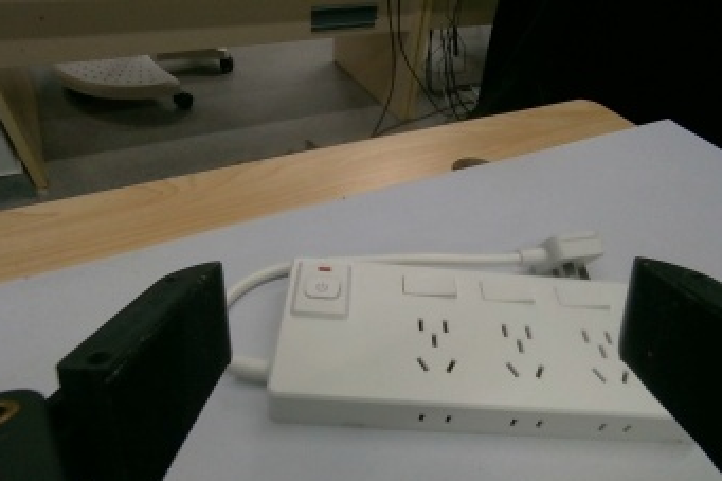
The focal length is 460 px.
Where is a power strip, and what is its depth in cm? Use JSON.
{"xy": [422, 348], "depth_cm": 22.5}
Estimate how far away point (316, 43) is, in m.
2.237
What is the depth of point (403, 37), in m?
1.459
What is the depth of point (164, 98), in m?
1.725
